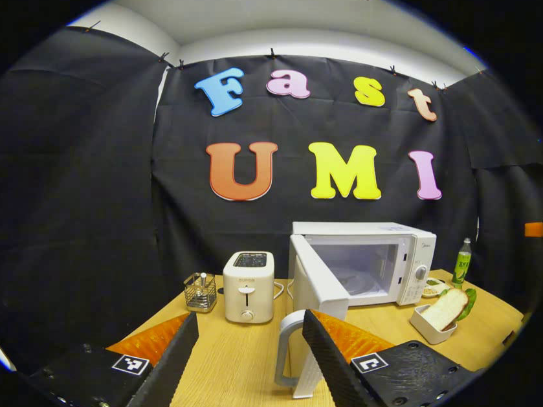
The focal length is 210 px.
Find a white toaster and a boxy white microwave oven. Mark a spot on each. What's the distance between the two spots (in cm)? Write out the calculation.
White toaster: at (248, 268), depth: about 46.6 cm
Boxy white microwave oven: at (387, 261), depth: about 47.5 cm
Difference across the image: about 37.7 cm
Depth difference = 47.5 - 46.6 = 0.9 cm
Total distance = sqrt(difference across the image^2 + depth difference^2) = sqrt(37.7^2 + 0.9^2) = 37.7 cm
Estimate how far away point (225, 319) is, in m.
0.474
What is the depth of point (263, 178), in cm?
83.8
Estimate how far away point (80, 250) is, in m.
0.531
